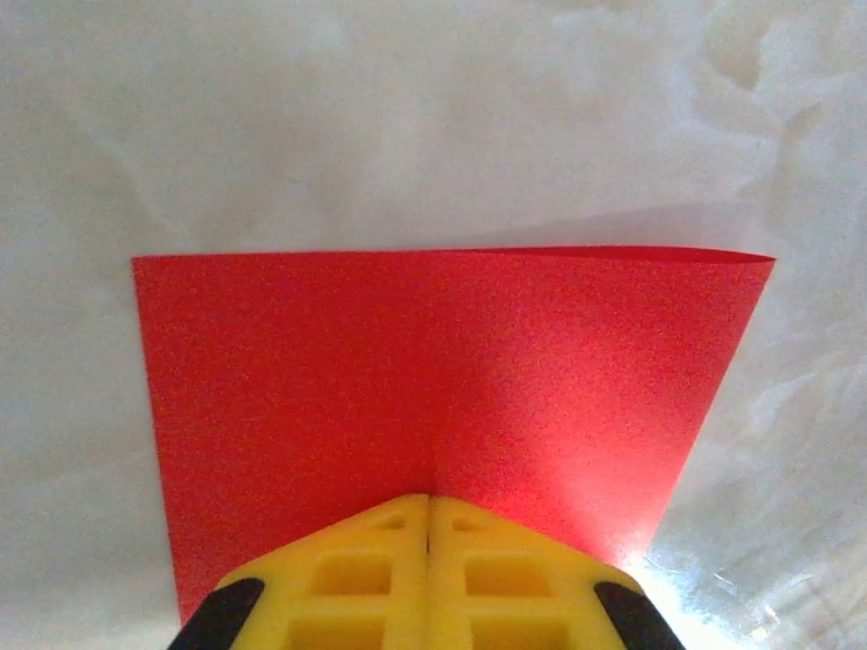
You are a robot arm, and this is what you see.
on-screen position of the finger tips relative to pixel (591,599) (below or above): Above.
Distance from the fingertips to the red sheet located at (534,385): 31 mm.
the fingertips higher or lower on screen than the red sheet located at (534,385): Lower.
